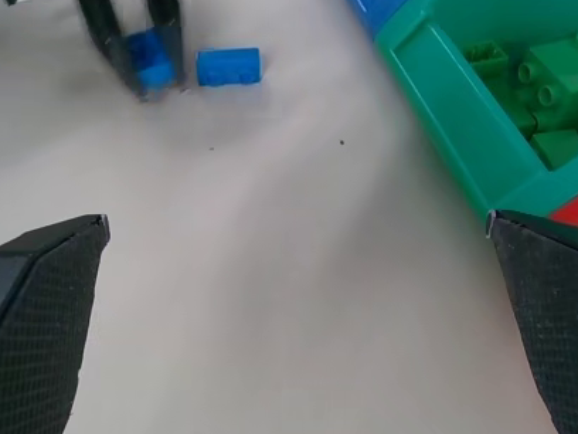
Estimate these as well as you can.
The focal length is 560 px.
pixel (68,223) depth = 3.5 inches
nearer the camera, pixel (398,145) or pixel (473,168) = pixel (473,168)
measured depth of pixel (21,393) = 2.7 inches
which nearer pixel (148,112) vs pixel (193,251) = pixel (193,251)
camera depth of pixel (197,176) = 9.6 inches
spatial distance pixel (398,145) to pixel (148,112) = 4.7 inches
